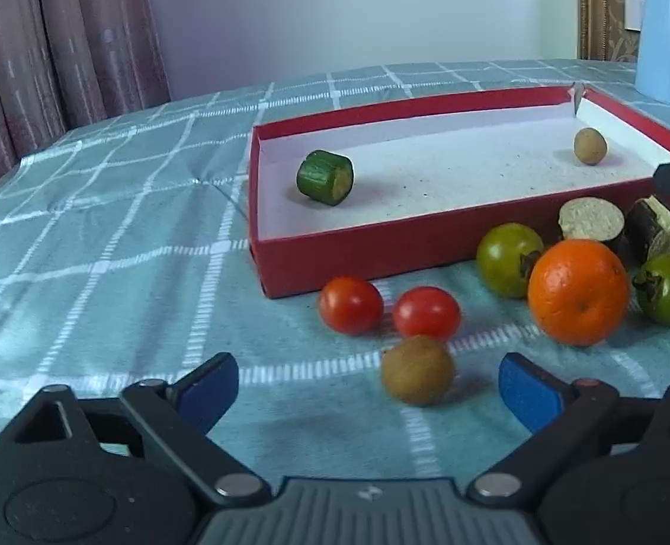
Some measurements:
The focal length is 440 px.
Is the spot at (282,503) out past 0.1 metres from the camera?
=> No.
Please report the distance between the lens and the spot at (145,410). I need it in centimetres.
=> 8.6 centimetres.
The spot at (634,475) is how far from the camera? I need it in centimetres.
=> 5.3 centimetres.
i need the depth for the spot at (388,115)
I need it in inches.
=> 14.1 inches.
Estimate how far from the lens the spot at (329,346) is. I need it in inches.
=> 7.5 inches.
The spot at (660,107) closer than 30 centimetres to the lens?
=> No.
